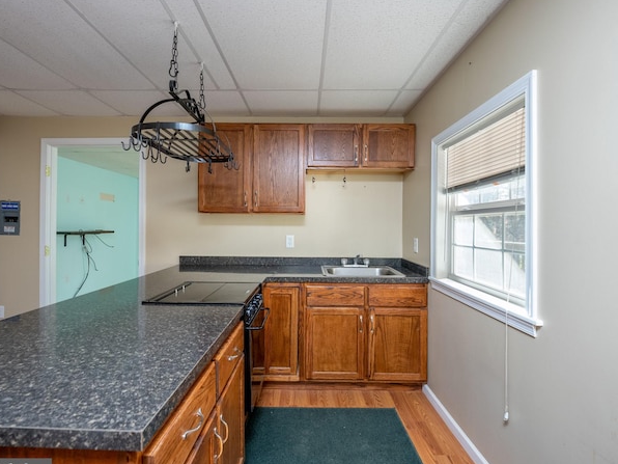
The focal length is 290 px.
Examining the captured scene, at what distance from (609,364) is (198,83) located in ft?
8.72

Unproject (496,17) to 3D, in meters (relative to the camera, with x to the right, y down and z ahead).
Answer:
(0.93, -1.07, 1.51)

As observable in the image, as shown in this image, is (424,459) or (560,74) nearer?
(560,74)

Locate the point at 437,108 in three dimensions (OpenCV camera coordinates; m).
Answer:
(0.93, -0.90, 2.18)

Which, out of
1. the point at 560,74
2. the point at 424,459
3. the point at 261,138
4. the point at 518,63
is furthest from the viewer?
the point at 261,138

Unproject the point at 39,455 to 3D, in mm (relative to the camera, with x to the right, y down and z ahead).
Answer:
(-545, 451, 577)

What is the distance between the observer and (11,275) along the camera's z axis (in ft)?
9.17

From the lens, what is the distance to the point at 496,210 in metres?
1.61

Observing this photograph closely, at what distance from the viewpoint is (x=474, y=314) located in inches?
65.7

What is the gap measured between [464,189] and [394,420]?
1.61 meters

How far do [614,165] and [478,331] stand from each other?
1018 millimetres

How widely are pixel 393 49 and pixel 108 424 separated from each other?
2105mm

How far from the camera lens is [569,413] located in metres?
1.07

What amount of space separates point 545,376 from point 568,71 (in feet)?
3.76

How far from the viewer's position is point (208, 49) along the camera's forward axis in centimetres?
178

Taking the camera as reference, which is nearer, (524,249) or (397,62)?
(524,249)

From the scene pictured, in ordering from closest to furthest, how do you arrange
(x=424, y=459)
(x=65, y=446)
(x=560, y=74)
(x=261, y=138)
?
(x=65, y=446) < (x=560, y=74) < (x=424, y=459) < (x=261, y=138)

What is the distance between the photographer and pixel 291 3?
1.43m

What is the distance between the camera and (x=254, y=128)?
8.56 feet

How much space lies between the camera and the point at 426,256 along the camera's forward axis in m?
2.36

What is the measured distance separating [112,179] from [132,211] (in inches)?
31.8

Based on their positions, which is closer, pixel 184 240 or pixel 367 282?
pixel 367 282

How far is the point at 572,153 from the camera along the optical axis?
42.1 inches
